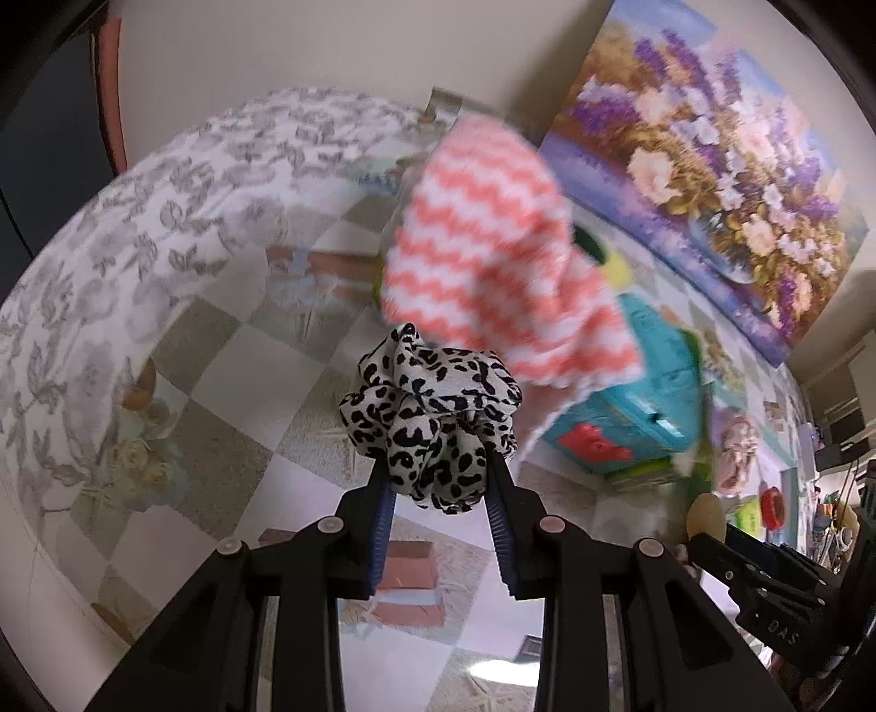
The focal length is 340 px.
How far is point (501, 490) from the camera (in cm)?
9.0
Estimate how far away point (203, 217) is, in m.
0.225
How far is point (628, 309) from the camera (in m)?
0.161
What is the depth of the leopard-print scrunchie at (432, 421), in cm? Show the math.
Real size ~ 5.0 cm
Opposite edges: (389, 475), (476, 351)
Size in pixels = sqrt((476 - 389)**2 + (475 - 351)**2) = 151 px
Depth = focal length * real size / size in pixels = 340 * 5.0 / 151 = 11.3 cm
